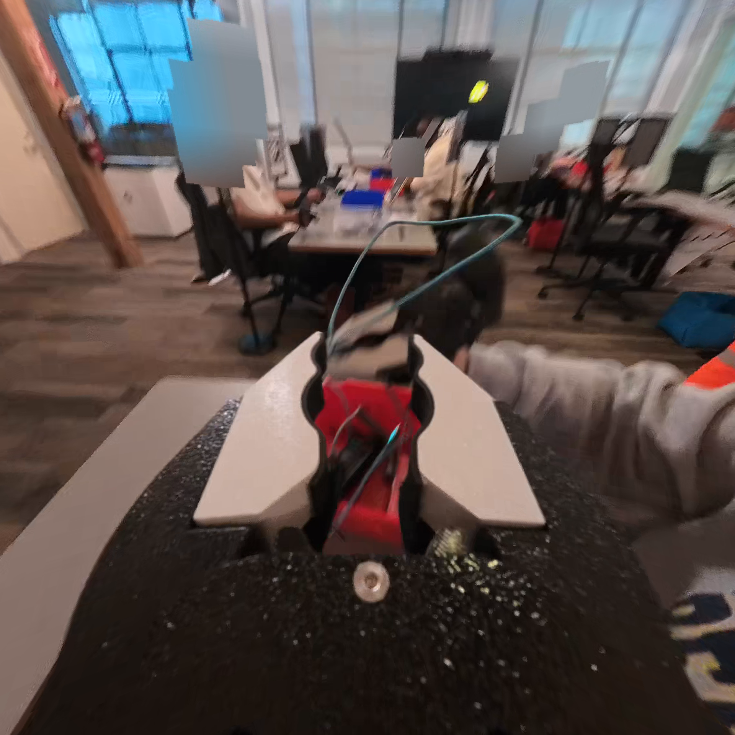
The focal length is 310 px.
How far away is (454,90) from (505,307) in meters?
3.96

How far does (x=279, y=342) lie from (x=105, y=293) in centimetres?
175.6

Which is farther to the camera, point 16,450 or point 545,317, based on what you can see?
point 545,317

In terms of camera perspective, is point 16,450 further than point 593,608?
Yes

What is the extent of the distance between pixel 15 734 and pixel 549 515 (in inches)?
20.80

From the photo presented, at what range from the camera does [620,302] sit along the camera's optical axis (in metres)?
2.53

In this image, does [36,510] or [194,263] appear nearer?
[36,510]

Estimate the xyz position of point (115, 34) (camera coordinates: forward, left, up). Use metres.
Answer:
(3.649, 2.983, 3.944)

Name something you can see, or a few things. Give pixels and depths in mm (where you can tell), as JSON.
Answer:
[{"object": "red bin", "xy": [367, 401], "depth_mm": 530}, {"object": "teal cable", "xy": [432, 223]}]

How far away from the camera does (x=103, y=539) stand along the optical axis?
1.375ft

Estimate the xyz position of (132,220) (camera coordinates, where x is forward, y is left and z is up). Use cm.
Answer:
(365.3, 278.2, 173.9)

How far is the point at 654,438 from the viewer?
352mm

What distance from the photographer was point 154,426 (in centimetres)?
57.5

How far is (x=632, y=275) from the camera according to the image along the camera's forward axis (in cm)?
289.1

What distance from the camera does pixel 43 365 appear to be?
6.016ft

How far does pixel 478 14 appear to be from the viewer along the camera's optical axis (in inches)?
188.89

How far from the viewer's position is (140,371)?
70.76 inches
